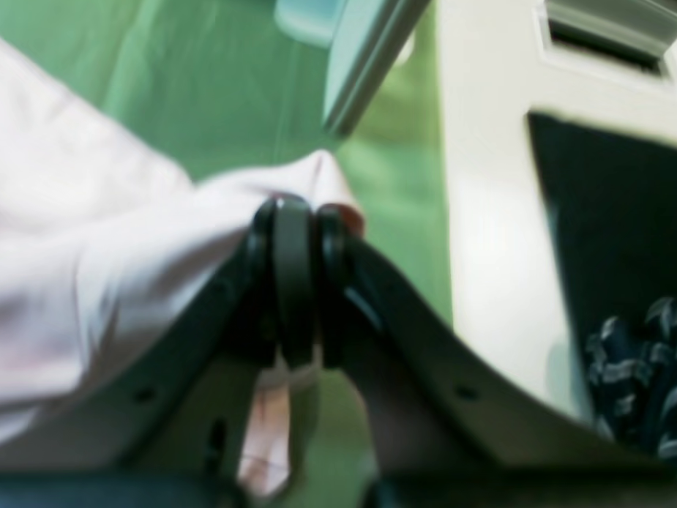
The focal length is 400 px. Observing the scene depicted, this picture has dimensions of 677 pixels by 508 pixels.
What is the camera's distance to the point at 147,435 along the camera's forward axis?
49mm

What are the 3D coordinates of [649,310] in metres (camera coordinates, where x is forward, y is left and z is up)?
(0.394, -0.290, -0.053)

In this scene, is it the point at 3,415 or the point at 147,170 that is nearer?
the point at 3,415

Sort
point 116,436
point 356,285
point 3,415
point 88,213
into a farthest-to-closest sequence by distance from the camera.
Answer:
point 88,213 > point 3,415 > point 356,285 > point 116,436

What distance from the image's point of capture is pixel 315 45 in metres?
0.37

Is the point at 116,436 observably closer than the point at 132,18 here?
Yes

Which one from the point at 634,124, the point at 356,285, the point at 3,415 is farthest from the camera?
the point at 634,124

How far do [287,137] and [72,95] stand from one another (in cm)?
16.2

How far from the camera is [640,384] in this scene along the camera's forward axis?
34.2 centimetres

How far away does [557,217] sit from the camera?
1.329ft

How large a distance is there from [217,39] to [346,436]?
0.33 meters

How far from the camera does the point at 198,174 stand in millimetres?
294

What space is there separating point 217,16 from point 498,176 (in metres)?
0.30

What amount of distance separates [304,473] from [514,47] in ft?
1.61

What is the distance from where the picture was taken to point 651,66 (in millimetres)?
558

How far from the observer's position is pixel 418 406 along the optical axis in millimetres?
63

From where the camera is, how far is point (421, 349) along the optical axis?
0.07 metres

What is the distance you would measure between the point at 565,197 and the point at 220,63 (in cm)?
35.1

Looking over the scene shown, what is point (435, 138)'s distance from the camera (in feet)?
1.23

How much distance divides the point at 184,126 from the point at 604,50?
21.10 inches

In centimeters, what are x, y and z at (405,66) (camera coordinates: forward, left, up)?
(39.2, -6.3, 18.0)

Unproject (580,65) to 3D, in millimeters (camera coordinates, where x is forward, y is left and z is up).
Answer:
(504, -290, 227)

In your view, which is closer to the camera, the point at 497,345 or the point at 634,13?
the point at 497,345
